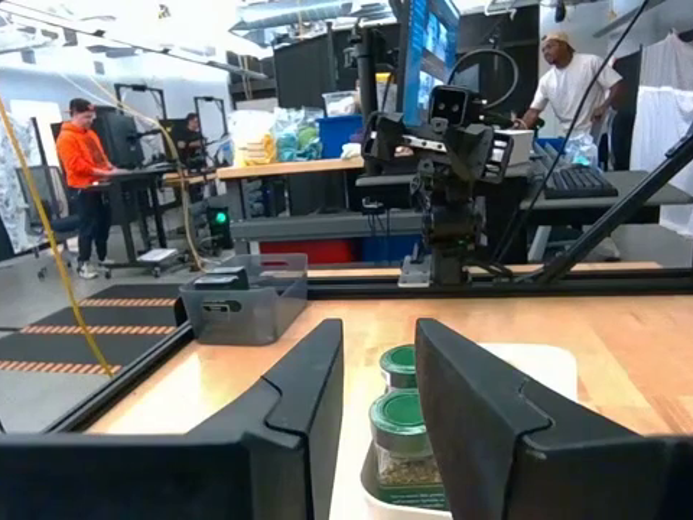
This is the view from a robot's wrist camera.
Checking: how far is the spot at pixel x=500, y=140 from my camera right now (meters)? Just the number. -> 0.54
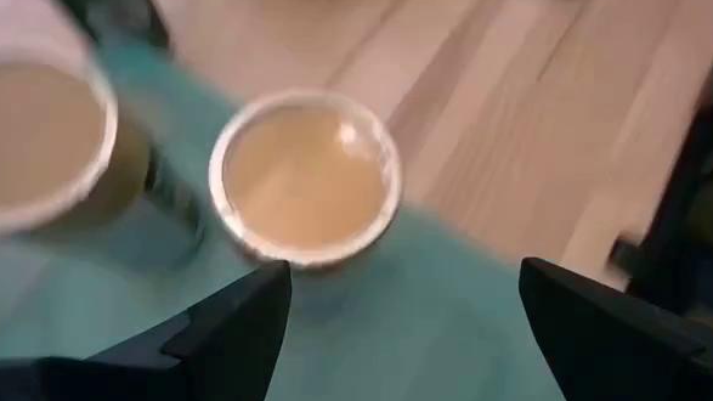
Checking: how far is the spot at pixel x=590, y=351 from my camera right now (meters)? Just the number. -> 0.07
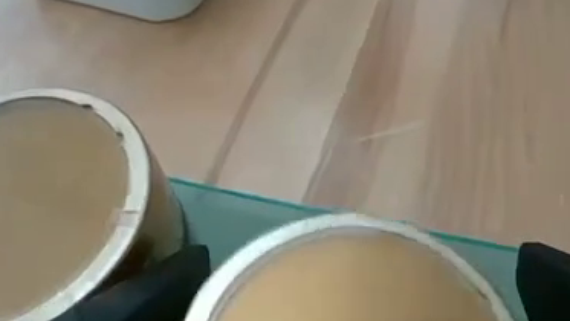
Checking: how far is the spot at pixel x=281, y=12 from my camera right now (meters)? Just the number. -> 0.30
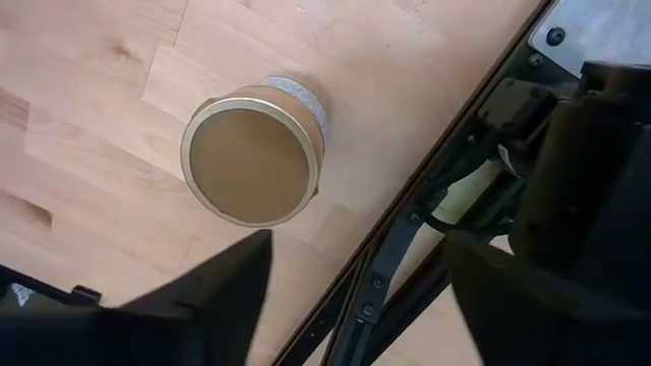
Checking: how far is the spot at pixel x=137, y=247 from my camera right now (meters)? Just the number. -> 0.30
